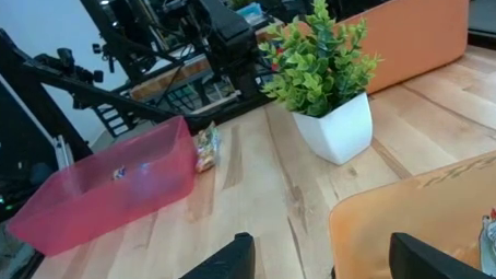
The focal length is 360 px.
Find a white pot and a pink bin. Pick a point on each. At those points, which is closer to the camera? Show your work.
White pot: at (335, 134), depth: about 38.4 cm
Pink bin: at (134, 177), depth: about 47.1 cm
Compare the depths: 38.4 < 47.1
Closer to the camera: white pot
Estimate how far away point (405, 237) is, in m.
0.102
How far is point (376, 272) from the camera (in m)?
0.260
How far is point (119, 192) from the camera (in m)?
0.476
